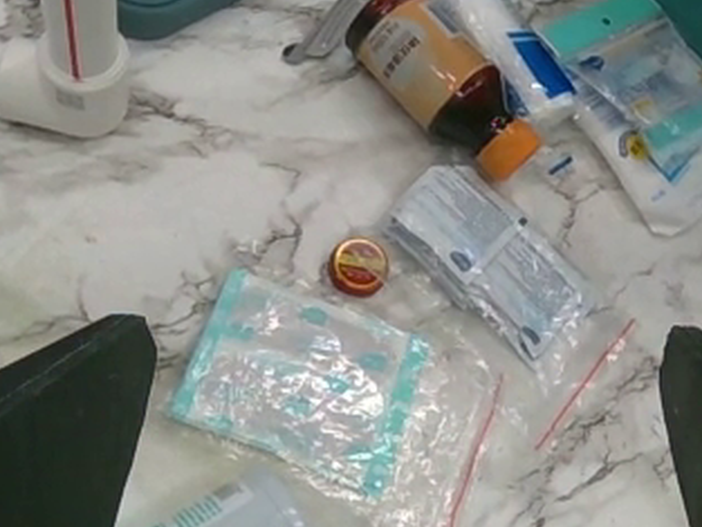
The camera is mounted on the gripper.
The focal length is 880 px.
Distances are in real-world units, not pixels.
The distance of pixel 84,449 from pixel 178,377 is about 22.8 cm.
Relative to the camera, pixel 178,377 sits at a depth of 35.3 cm.
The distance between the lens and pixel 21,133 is 37.7 cm.
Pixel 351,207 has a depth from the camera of 39.9 cm.
